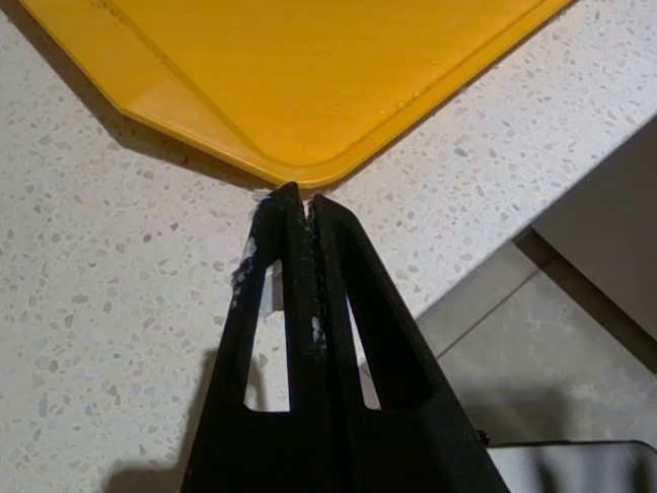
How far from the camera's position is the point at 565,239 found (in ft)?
3.70

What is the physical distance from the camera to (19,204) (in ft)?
0.84

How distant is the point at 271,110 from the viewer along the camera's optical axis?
0.28 m

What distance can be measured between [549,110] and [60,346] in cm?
22.5

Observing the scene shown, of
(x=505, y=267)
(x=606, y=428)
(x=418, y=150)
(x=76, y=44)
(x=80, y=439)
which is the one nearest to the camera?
(x=80, y=439)

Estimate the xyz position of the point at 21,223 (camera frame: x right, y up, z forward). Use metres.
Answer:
(-0.123, 0.009, 0.253)

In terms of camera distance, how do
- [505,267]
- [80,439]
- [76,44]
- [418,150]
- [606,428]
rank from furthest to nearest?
1. [505,267]
2. [606,428]
3. [418,150]
4. [76,44]
5. [80,439]

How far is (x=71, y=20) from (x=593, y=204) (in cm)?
90.5

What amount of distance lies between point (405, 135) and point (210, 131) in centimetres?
8.6

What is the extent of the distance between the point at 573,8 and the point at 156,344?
0.811 feet

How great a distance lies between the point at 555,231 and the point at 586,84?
33.88 inches

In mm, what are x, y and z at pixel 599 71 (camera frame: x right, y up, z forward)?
(119, 78, 312)

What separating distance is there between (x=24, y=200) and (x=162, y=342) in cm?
8.5

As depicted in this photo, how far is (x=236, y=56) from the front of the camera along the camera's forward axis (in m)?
0.29

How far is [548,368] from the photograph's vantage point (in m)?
1.17

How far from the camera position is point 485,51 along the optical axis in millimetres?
294

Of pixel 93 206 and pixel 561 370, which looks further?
pixel 561 370

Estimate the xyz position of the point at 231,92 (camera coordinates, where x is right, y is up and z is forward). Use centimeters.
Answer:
(-4.3, 6.7, 28.5)

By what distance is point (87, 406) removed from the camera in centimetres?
22.7

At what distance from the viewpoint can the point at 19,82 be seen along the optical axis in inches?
11.05

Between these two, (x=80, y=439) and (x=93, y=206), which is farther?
(x=93, y=206)

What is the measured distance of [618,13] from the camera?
328 millimetres
